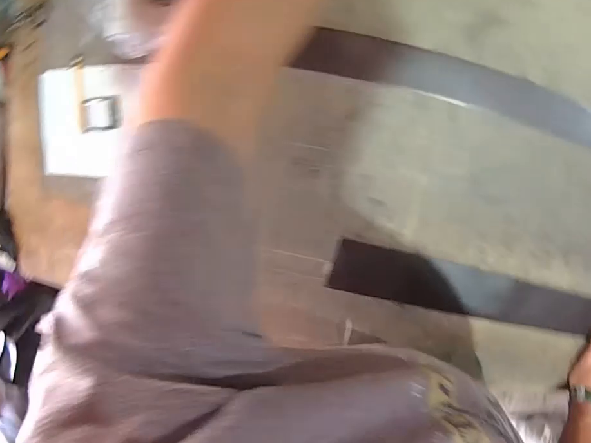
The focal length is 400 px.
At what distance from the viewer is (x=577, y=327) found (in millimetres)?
421

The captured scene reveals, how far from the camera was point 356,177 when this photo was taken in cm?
42.4

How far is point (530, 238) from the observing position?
0.402 metres

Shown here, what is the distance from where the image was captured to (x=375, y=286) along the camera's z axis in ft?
1.489

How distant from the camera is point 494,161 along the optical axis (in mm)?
384

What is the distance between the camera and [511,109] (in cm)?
36.3

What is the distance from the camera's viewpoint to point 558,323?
429 mm

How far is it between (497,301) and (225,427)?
412mm

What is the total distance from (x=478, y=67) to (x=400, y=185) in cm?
15.5

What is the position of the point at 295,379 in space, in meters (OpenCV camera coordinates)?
(-0.001, 0.077, 0.183)

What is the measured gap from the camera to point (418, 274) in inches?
17.32

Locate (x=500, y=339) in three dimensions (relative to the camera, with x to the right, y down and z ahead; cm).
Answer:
(26.9, 15.5, 45.7)

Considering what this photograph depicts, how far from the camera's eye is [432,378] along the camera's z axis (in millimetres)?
244

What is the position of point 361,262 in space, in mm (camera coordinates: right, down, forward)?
(75, 47, 448)
